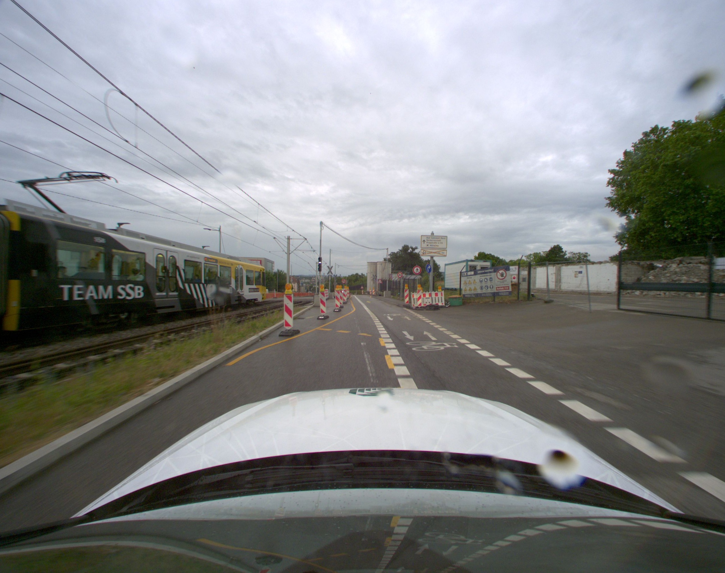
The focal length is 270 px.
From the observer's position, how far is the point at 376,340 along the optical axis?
7.42 meters

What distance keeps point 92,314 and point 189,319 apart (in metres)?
5.45

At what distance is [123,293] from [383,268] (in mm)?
64584

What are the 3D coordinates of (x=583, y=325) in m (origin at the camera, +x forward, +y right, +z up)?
(8.34, 6.62, -1.23)

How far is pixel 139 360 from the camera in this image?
5221 millimetres

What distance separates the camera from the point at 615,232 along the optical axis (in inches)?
1660

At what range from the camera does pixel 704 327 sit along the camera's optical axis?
262 inches

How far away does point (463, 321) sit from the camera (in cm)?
1133

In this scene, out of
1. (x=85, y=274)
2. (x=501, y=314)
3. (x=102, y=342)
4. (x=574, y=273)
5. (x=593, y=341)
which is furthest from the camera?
(x=574, y=273)

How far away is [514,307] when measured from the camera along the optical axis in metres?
13.2

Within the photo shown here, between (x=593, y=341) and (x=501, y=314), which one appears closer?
(x=593, y=341)

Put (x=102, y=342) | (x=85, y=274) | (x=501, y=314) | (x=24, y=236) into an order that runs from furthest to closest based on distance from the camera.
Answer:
(x=501, y=314) → (x=85, y=274) → (x=102, y=342) → (x=24, y=236)

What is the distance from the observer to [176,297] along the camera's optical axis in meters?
12.8

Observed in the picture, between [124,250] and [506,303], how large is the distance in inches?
681

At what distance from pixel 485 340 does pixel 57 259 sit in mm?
12231

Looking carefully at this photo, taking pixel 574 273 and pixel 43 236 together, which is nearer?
pixel 43 236

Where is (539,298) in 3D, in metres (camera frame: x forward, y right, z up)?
(14.89, 9.45, -0.72)

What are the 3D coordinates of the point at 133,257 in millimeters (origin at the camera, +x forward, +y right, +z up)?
(13096, -11281, 1322)

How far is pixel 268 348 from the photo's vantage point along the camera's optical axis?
22.3 feet

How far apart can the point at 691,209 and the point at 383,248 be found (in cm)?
3523

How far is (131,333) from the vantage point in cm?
965

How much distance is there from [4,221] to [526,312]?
16.9 m
